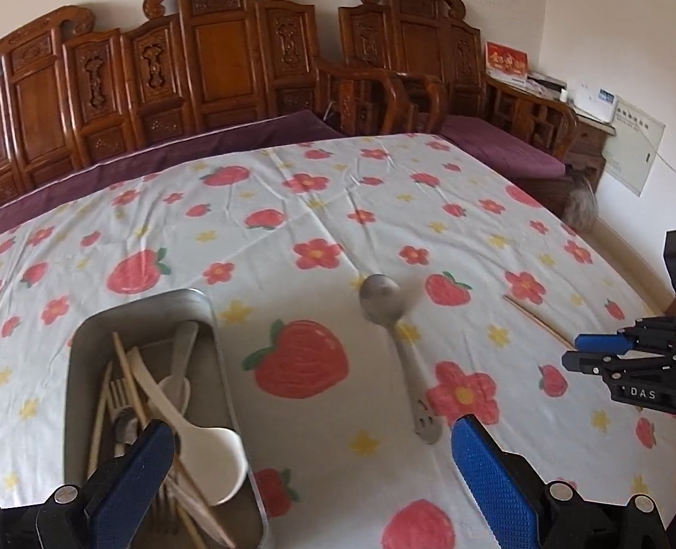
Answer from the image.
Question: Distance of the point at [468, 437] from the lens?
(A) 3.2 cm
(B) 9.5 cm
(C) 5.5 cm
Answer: (B)

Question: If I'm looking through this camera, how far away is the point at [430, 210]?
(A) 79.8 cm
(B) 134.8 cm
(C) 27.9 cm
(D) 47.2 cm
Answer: (D)

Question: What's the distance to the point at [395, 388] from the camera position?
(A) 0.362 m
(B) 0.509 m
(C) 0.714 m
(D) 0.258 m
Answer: (D)

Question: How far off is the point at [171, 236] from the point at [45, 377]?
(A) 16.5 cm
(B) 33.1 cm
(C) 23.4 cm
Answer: (C)

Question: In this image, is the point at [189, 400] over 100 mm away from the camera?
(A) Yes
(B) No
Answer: (A)

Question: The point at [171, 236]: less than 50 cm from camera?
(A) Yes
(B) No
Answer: (A)

